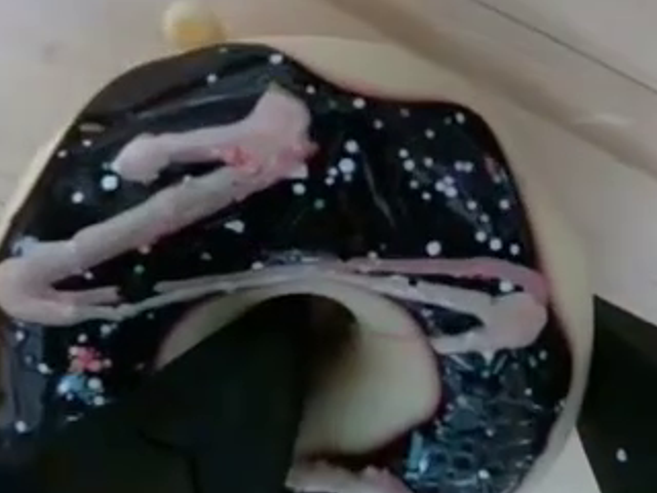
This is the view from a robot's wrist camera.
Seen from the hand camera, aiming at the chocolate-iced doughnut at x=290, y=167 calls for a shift up.
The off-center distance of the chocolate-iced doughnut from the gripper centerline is 1.9cm left.
